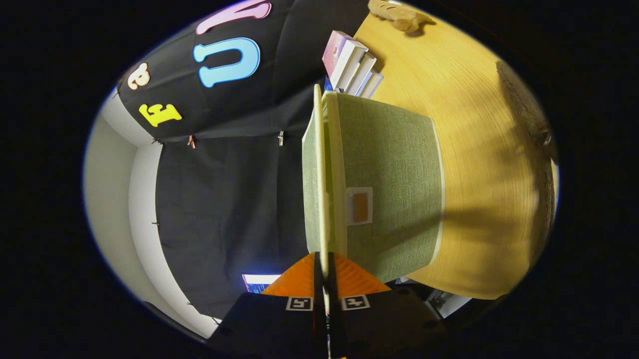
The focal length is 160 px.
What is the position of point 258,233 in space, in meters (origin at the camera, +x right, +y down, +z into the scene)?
(-0.425, 0.355, 0.978)

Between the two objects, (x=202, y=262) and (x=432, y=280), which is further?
(x=202, y=262)

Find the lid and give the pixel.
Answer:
(325,175)

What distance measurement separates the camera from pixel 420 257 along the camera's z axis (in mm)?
176

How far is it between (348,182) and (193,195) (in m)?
1.286

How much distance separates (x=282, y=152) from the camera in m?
1.065

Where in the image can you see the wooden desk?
(479, 164)

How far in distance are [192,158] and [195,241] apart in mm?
734

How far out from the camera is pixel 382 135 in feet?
0.508

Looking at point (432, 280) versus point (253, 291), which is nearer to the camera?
point (432, 280)

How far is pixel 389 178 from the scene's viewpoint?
0.157 meters

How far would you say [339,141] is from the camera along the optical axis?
140 millimetres

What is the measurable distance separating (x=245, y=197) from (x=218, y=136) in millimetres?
591

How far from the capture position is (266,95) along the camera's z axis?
0.730m

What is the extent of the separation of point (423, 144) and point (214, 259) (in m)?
1.355

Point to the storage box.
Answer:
[389, 189]

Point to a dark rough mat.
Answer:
(529, 109)

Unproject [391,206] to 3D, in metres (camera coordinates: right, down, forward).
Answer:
(0.070, 0.024, 0.158)

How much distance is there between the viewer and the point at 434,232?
0.182 m

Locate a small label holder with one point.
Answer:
(359, 205)

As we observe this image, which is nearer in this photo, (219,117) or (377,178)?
(377,178)

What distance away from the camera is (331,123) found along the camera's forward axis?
0.455 ft
